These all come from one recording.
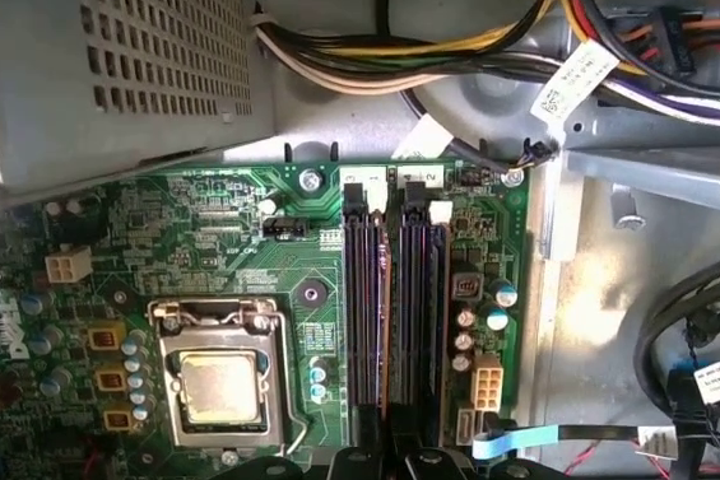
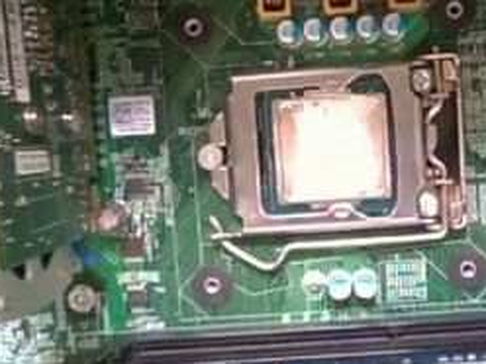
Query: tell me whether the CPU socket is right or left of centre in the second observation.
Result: right
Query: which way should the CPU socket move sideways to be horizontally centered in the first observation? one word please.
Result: right
